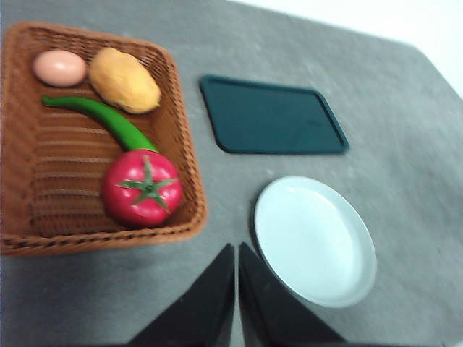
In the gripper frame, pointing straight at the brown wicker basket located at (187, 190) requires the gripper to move down.
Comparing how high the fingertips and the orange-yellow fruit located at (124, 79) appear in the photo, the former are lower.
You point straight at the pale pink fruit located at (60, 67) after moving 213 millimetres to the left and 52 millimetres up.
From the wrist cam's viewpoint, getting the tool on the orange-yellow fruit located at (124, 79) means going up.
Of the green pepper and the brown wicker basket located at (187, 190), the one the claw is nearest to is the brown wicker basket.
